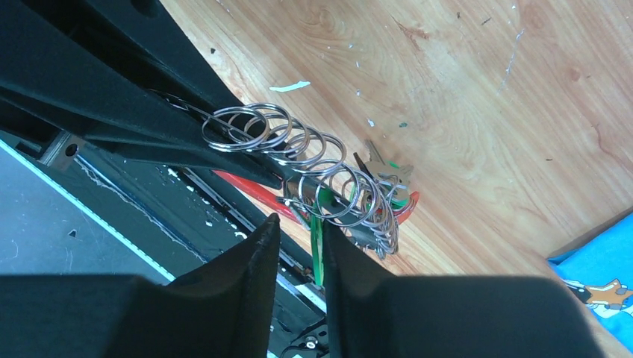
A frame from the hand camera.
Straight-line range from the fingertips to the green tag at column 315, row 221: 20 mm.
